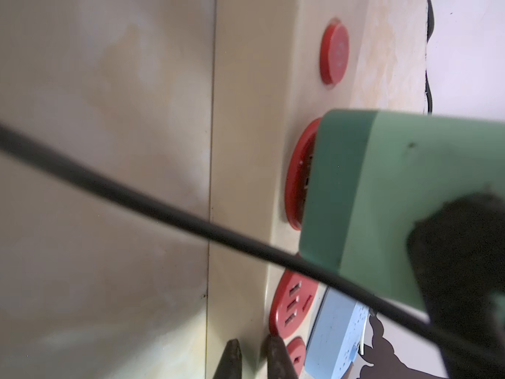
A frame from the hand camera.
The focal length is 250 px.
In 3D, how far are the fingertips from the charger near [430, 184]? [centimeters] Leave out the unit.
8
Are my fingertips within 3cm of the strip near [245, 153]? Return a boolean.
false
